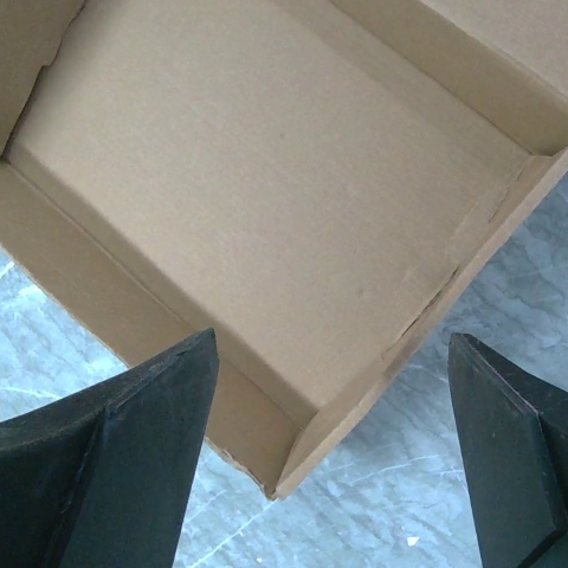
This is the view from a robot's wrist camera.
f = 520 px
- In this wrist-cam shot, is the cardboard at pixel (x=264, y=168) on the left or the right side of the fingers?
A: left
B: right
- A: left
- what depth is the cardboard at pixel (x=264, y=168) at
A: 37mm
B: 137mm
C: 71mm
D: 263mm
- D: 263mm
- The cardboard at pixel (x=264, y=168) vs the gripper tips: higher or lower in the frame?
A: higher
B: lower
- A: higher
